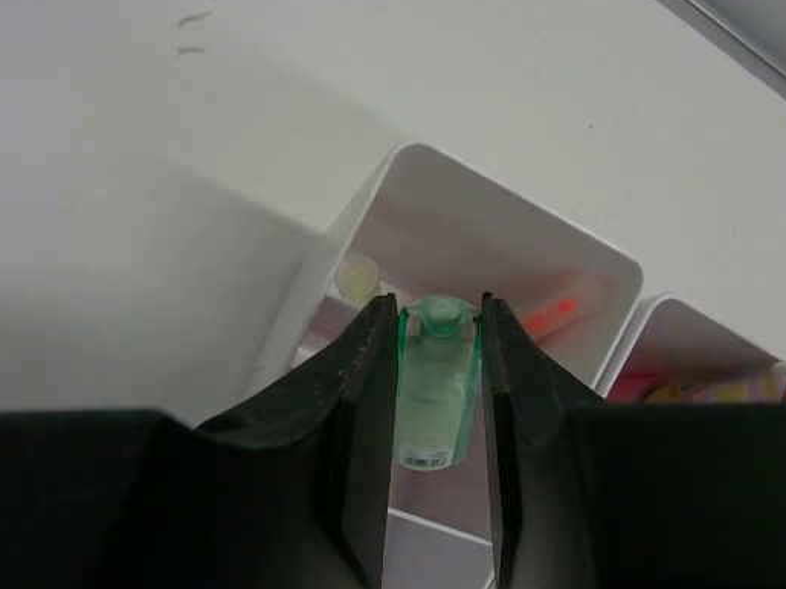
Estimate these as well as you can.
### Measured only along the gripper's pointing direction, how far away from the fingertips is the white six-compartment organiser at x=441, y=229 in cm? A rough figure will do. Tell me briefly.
Something like 6 cm.

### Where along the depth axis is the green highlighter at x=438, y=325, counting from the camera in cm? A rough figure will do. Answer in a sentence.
That's 15 cm.

